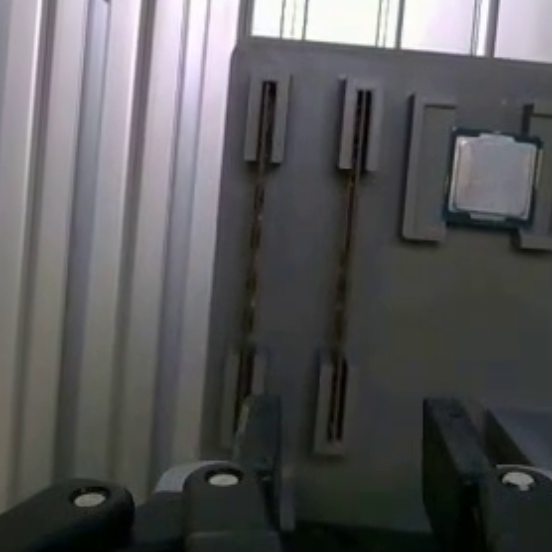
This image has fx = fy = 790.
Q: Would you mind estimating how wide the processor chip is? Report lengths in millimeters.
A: I'd put it at 35 millimetres.
